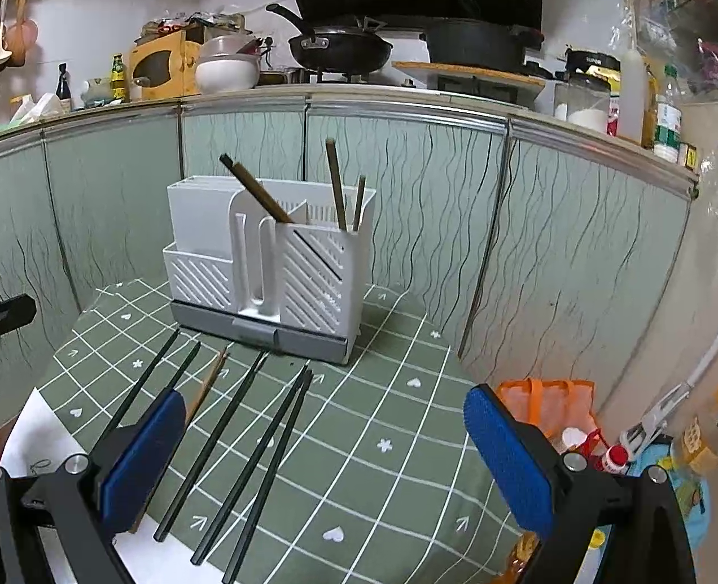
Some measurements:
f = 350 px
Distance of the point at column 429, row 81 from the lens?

86.5 cm

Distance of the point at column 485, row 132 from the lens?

59.4 cm

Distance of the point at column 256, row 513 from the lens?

22.3 cm

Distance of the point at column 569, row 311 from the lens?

65.6 cm

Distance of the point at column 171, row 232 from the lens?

97.5 cm

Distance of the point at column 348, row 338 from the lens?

37.7 cm

